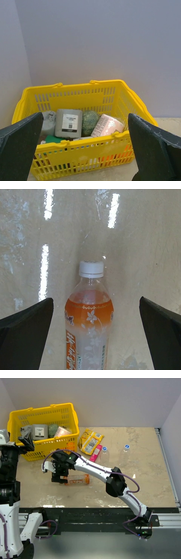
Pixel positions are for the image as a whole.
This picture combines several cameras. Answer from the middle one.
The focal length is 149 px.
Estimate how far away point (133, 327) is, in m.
0.25
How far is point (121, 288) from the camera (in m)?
0.23
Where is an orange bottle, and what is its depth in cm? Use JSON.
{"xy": [88, 332], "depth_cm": 17.3}
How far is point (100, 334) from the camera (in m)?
0.18
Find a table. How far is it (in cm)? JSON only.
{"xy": [162, 245], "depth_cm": 21.7}
